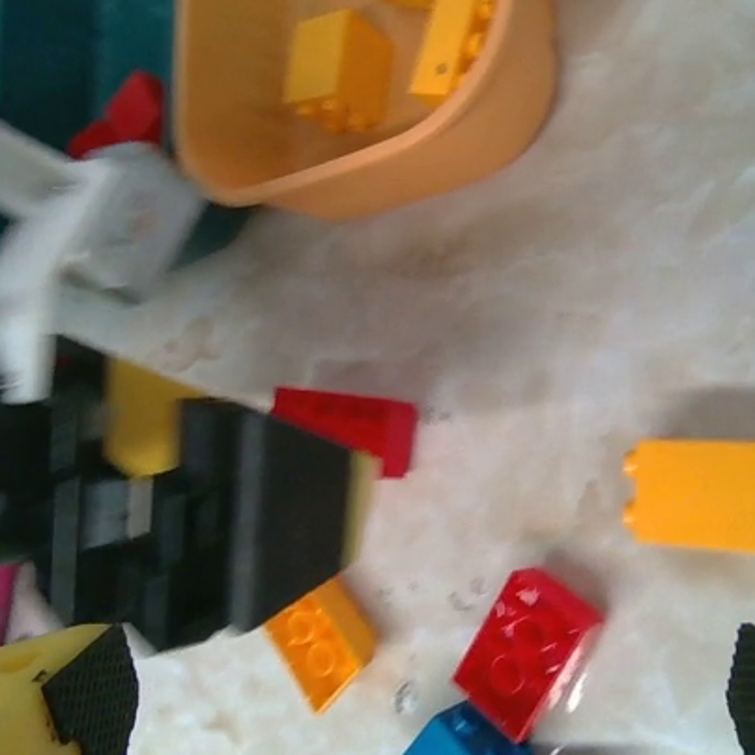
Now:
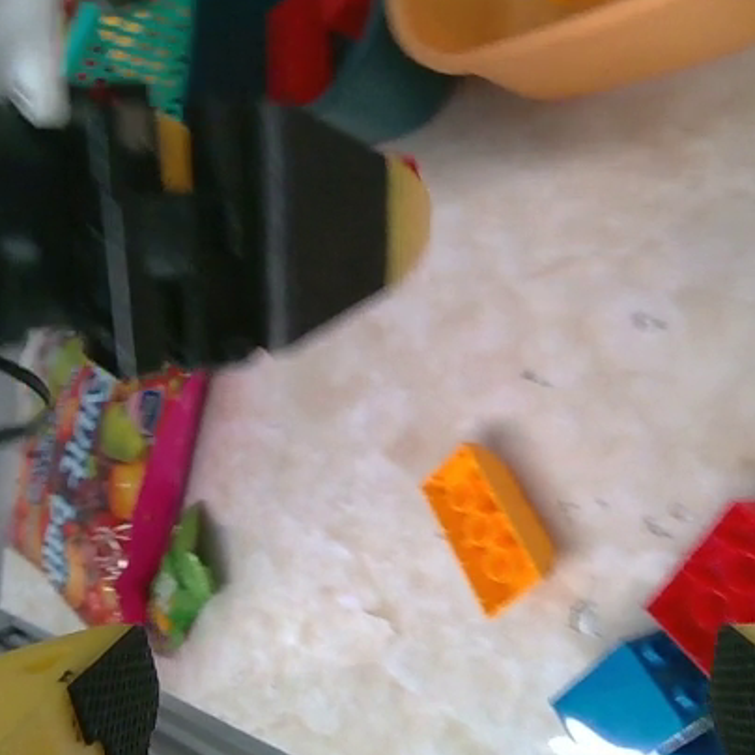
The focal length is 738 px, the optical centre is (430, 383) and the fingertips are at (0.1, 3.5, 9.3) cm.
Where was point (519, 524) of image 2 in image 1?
[338, 617]
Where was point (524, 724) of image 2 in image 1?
out of view
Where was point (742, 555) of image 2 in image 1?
[530, 620]
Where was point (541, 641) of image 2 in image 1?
[371, 729]
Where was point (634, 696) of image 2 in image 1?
out of view
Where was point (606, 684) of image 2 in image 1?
out of view
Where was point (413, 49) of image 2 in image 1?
[204, 187]
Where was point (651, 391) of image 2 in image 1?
[444, 478]
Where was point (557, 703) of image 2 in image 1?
out of view
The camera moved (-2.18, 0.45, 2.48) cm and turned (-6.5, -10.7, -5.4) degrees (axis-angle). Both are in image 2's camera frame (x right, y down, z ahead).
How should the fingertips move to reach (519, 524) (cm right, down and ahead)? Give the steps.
In image 1: (338, 617)
Lens distortion: small
Without the rotation = (338, 617) rotated by (6.5, 10.7, 5.4) degrees = (460, 523)
Disparity in x = 460 - 519 = -59 px
Pixels from centre = 460 - 430 = 30 px
Depth = (focal length × move right - pixels from centre × move ahead) / disparity = (738 × (-2.18) - 30 × 2.48) / (-59) = (-1608.84 - 74.4) / (-59) = -1683.24 / (-59) = 28.5 cm
Right of the camera = (x - centre x) × depth / focal length = (519 - 430) × 28.5 / 738 = 3.4 cm
Down from the camera = (y - centre y) × depth / focal length = (524 - 383) × 28.5 / 738 = 5.4 cm
From the fingertips = (right, down, depth) - fingertips = (3.4, 5.4, 28.5) - (0.1, 3.5, 9.3) = (3.3, 1.9, 19.2) cm
Would the fingertips close on that exact spot? no
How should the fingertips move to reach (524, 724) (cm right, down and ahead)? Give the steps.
In image 1: out of view, so can't triangulate
Estimated depth ≈ 29.3 cm
Right of the camera = (x - centre x) × depth / focal length = (524 - 430) × 29.3 / 738 = 3.7 cm
Down from the camera = (y - centre y) × depth / focal length = (724 - 383) × 29.3 / 738 = 13.5 cm
From the fingertips = (right, down, depth) - fingertips = (3.7, 13.5, 29.3) - (0.1, 3.5, 9.3) = (3.6, 10.0, 20.0) cm
Would the fingertips close on that exact spot? no
